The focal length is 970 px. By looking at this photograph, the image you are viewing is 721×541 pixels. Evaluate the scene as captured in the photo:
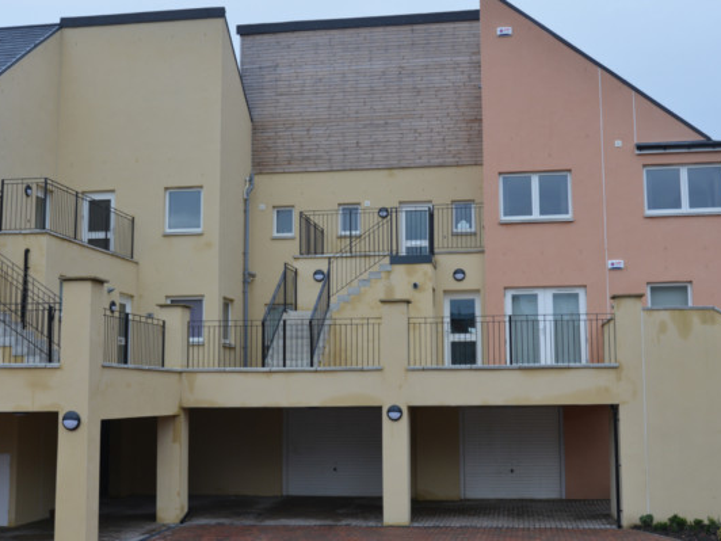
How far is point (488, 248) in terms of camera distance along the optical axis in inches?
810

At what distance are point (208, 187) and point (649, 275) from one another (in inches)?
384

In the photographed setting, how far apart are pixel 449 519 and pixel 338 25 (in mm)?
12870

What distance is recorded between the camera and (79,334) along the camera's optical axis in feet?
47.0

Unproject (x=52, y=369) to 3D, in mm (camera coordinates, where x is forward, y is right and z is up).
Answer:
(14428, -4590, -1473)

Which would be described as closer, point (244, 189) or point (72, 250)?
point (72, 250)

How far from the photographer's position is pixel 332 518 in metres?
18.4

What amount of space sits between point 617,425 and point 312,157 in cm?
1031

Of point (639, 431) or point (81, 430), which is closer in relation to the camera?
point (81, 430)

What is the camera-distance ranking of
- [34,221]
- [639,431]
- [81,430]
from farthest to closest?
[34,221] > [639,431] > [81,430]

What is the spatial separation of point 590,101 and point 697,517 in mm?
8867

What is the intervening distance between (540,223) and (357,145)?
17.8 ft

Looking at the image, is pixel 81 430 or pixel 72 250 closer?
pixel 81 430

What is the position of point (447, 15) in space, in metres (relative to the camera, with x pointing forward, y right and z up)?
(24.06, 2.18, 6.34)

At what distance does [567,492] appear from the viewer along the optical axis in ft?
69.1

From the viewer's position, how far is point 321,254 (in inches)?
906

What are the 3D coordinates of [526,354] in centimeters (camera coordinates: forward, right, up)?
(1974, 339, -172)

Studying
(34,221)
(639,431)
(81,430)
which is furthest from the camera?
(34,221)

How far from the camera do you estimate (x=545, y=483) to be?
21256 mm

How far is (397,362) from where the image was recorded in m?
17.5

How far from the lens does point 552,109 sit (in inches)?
815

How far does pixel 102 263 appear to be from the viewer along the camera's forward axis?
20.1 metres

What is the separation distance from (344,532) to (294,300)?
673 centimetres
